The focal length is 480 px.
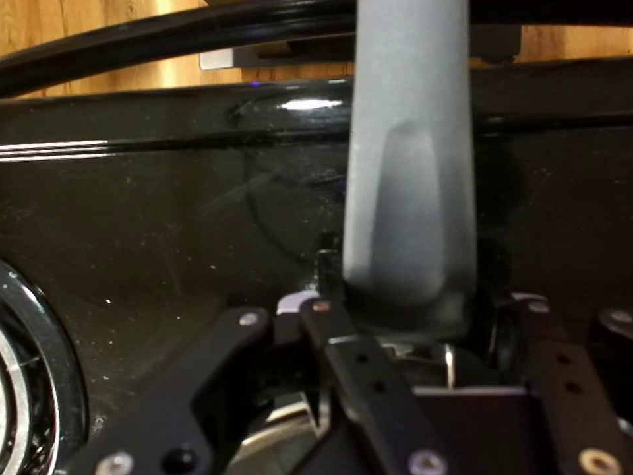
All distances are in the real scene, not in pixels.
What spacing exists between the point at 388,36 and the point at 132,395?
0.666ft

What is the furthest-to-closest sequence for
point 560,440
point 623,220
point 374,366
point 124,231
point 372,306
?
point 124,231
point 623,220
point 372,306
point 374,366
point 560,440

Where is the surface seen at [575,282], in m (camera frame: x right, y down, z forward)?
(0.111, 0.019, 0.208)

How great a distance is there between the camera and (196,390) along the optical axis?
0.306 ft

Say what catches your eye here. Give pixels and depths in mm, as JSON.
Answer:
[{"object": "handle", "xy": [407, 164], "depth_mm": 149}]

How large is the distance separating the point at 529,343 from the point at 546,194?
0.399 ft

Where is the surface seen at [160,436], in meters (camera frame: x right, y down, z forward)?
(-0.027, 0.034, 0.082)

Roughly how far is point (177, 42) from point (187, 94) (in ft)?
0.320

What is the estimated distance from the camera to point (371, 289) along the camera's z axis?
0.492ft

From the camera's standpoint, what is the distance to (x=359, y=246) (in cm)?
15.1

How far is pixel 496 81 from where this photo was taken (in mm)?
202

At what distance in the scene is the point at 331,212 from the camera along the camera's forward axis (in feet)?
0.714

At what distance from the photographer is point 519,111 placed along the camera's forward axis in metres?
0.202

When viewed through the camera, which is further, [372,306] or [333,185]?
[333,185]

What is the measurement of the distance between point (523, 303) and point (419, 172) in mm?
49

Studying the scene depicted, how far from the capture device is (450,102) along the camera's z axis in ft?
0.495

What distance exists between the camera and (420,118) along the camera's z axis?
15.0 centimetres

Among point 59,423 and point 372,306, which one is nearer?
point 372,306
